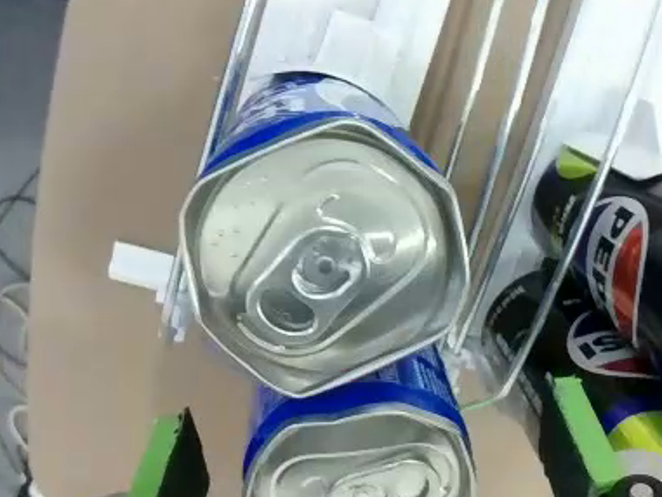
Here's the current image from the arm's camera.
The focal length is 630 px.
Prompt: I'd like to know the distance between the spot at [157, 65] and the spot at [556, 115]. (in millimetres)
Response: About 161 mm, straight-line.

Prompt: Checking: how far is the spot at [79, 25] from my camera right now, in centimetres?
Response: Estimated at 22.2 cm.

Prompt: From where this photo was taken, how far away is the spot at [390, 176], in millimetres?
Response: Around 105 mm.

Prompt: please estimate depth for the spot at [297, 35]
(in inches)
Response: It's about 8.9 in away.

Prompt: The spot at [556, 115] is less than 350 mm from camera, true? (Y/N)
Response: Y

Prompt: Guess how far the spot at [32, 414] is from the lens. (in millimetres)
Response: Looks like 284 mm.

